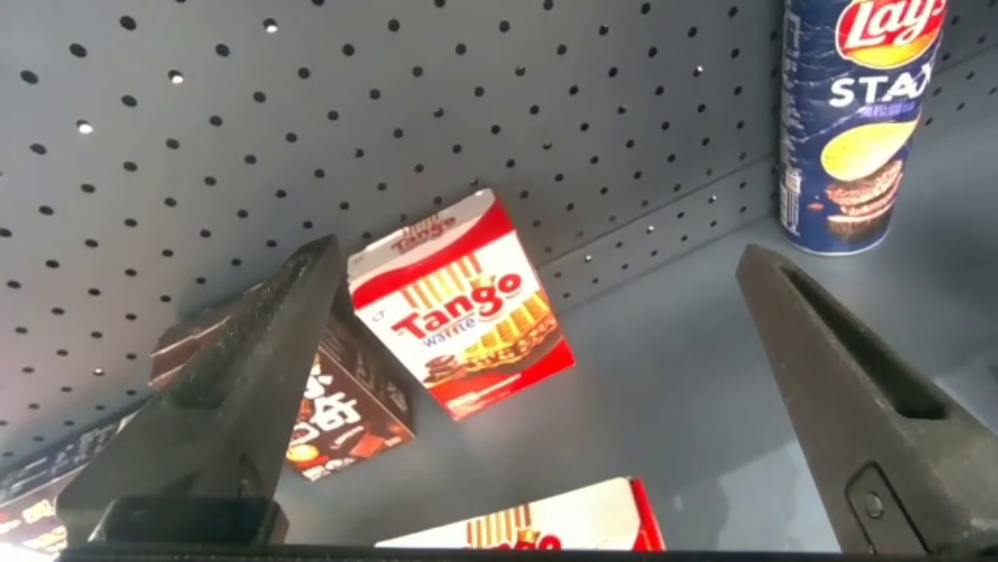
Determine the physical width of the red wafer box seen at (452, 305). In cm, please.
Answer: Around 9.8 centimeters
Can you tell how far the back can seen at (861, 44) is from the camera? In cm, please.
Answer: Around 24.9 centimeters
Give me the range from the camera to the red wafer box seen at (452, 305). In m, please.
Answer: Around 0.296 meters
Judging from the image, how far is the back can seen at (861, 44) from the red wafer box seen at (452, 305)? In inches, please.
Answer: Around 9.7 inches
